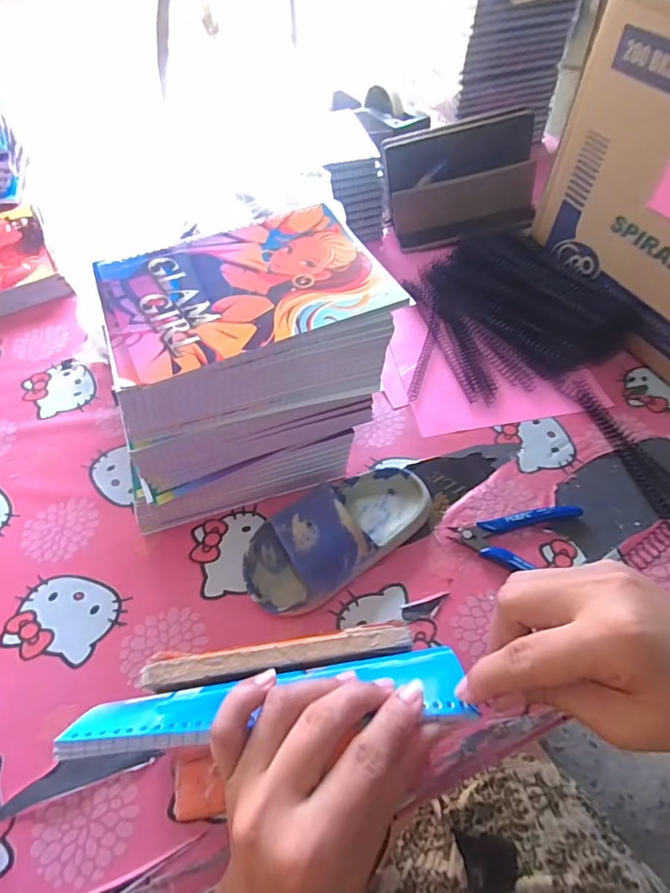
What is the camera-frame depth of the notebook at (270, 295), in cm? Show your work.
Opposite edges: (109, 355), (396, 281)
True size across the view ≈ 22.5 cm
Apparent size = √((396 - 109)² + (355 - 281)²) = 296 px
Focal length ≈ 500 px
Distance = focal length · true size / apparent size = 500 · 22.5 / 296 = 38.0 cm
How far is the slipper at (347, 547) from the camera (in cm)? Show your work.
Opposite edges: (252, 599), (417, 475)
True size across the view ≈ 17.7 cm
Apparent size = √((417 - 252)² + (599 - 475)²) = 206 px
Distance = focal length · true size / apparent size = 500 · 17.7 / 206 = 43.0 cm
